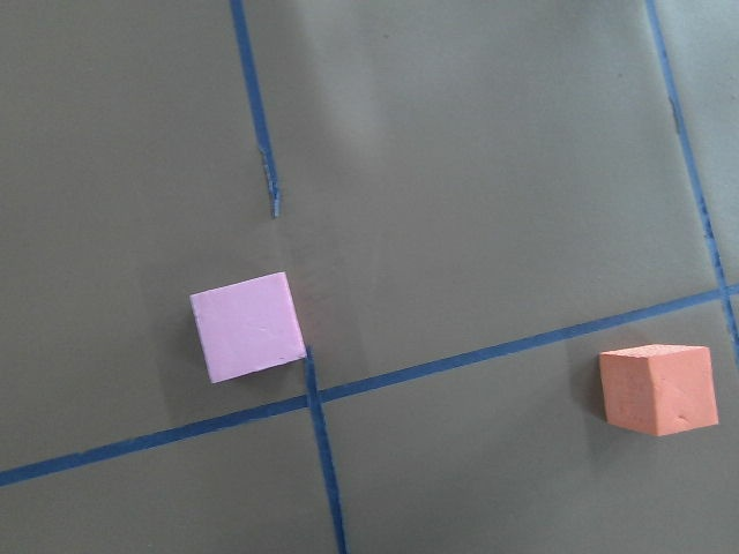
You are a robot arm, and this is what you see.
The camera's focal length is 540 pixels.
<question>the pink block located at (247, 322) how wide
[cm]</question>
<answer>I'd estimate 6.2 centimeters.</answer>
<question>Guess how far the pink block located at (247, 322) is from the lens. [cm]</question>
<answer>Maybe 35.2 centimeters.</answer>
